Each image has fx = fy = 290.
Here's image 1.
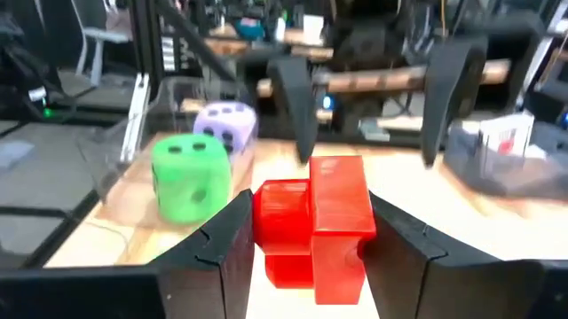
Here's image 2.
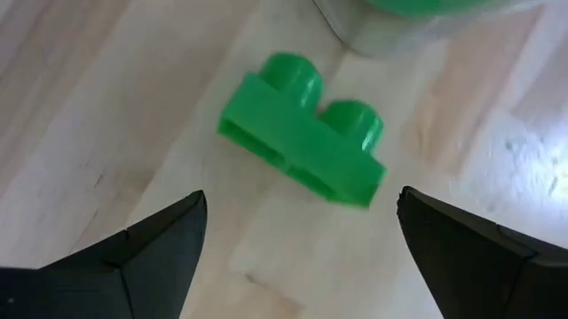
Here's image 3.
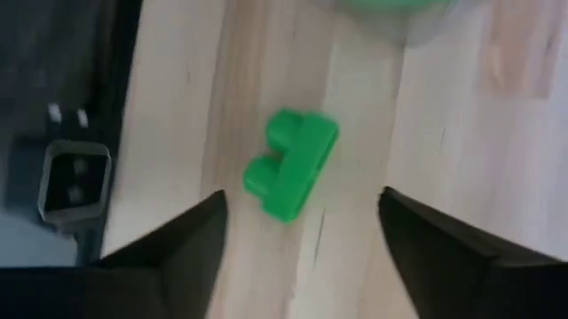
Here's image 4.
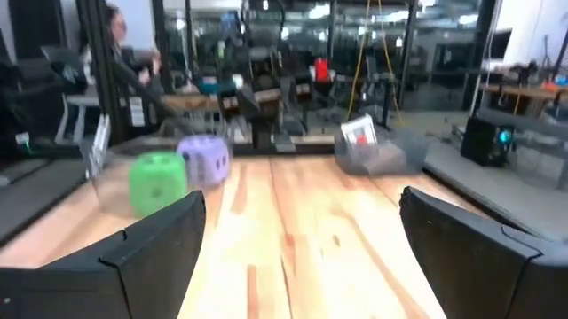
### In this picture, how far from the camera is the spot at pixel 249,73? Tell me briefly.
Close to 55.4cm.

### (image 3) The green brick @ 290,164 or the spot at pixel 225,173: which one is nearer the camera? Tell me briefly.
Should be the green brick @ 290,164.

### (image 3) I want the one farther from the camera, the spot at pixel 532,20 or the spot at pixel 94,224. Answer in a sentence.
That's the spot at pixel 94,224.

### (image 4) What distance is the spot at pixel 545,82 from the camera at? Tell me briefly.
Somewhere near 285.0cm.

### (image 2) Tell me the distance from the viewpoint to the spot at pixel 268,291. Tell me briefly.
13.7cm from the camera.

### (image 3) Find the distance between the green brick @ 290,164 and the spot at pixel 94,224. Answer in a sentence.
It comes to 15.4cm.

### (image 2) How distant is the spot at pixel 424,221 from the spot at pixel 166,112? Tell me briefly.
About 10.9cm, straight-line.

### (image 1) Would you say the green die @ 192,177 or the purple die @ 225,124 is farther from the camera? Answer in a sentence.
I think the purple die.

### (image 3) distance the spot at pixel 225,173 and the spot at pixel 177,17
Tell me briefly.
11.6cm or so.

